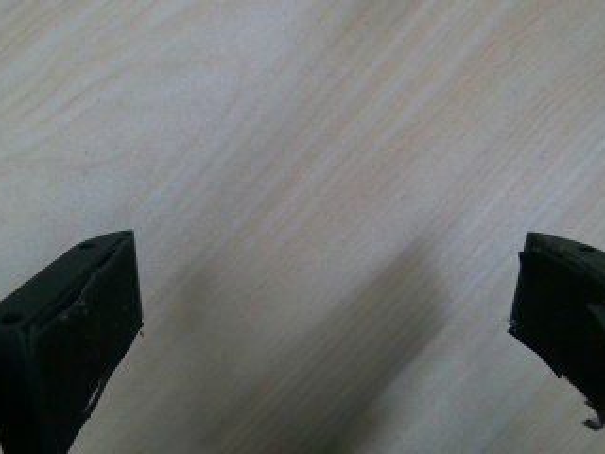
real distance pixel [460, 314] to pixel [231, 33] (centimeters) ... 10.8
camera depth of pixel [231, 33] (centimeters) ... 12.3
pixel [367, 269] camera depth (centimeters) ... 12.0
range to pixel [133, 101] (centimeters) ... 11.9
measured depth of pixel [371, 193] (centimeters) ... 12.2
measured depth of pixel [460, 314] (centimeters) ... 12.1
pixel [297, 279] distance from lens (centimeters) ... 11.8
